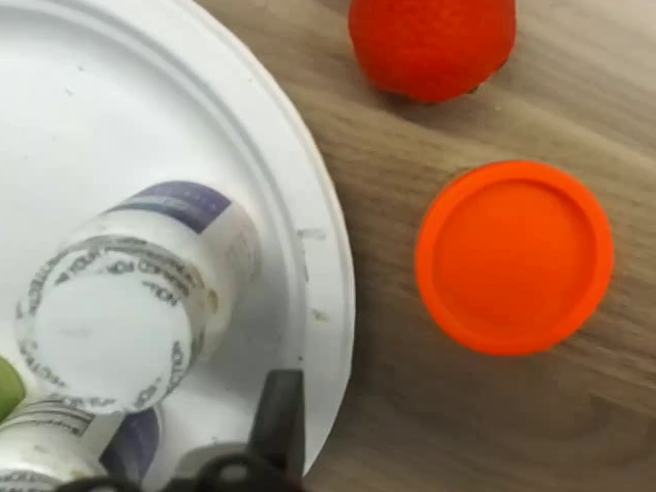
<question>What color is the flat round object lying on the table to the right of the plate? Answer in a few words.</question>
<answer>Bright orange</answer>
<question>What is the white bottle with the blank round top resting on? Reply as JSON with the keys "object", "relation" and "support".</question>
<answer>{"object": "white bottle", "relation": "on", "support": "white plate"}</answer>
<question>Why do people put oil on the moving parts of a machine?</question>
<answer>Oil reduces friction, so the parts move smoothly and wear out more slowly.</answer>
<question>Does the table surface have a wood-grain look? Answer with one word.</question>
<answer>Yes</answer>
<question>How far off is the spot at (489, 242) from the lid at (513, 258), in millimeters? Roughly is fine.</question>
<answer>Around 8 mm</answer>
